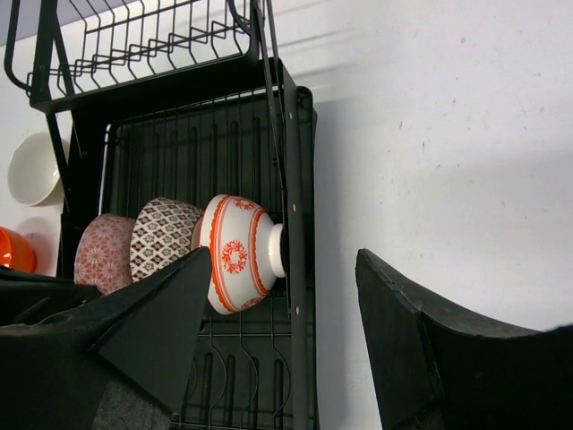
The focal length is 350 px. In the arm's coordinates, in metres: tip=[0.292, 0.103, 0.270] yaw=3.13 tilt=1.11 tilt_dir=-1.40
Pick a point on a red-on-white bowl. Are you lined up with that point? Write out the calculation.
Red-on-white bowl: at (239, 233)
Where the gripper would land if lowered vertically: (369, 274)
Offset right in the image ~ -0.087 m
Offset up in the image ~ 0.030 m
Image right, in the arm's axes = (cos(yaw), sin(yaw)) = (cos(3.13), sin(3.13)) = (-1.000, 0.012)
Image up, in the arm's axes = (-sin(yaw), cos(yaw)) = (-0.012, -1.000)
Move = offset right * image right + offset up * image up = -0.087 * (-1.000, 0.012) + 0.030 * (-0.012, -1.000) = (0.087, -0.031) m
Goal = tip + move = (0.292, 0.103) + (0.087, -0.031) = (0.379, 0.072) m
Distance to move = sqrt(0.087**2 + (-0.031)**2) = 0.092 m
Lined up (within 0.02 m)? 0.092 >= 0.02, so no
